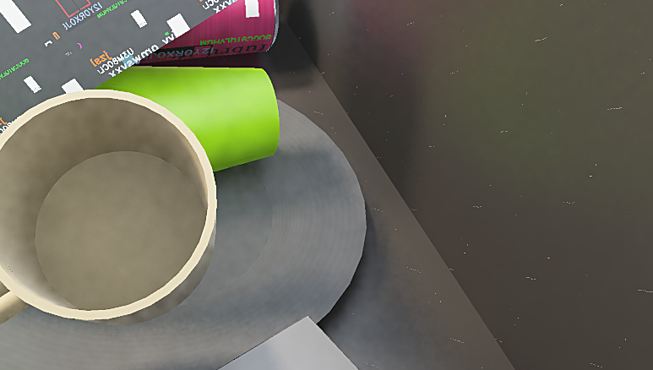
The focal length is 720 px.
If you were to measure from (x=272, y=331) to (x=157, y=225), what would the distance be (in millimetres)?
87

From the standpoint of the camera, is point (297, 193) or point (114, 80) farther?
point (297, 193)

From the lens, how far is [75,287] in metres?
0.31

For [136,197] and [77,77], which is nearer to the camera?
[136,197]

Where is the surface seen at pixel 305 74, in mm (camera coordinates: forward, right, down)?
(570, -17, -88)

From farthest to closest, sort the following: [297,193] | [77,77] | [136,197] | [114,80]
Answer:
[297,193]
[114,80]
[77,77]
[136,197]

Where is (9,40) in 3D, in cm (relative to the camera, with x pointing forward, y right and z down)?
(34.5, -15.2, -6.9)

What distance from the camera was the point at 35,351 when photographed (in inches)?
13.43

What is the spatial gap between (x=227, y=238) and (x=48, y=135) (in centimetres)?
16.6

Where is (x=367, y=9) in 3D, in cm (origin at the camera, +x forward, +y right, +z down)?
(47.9, 2.8, -11.7)

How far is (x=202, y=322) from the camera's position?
37.1cm

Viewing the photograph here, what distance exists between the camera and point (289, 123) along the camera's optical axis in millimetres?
497

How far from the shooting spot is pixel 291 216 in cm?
43.9

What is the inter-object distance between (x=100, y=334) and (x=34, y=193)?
0.09m

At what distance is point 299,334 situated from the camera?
32.8 centimetres

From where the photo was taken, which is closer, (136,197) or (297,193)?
(136,197)

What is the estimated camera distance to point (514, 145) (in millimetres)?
355

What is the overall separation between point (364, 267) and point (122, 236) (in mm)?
159

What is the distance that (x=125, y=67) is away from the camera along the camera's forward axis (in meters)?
0.36

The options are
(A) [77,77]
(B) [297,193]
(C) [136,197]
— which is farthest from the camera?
(B) [297,193]

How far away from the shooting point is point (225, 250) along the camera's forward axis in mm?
416

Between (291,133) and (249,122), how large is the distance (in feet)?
0.24

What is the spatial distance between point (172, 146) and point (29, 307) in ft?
0.45
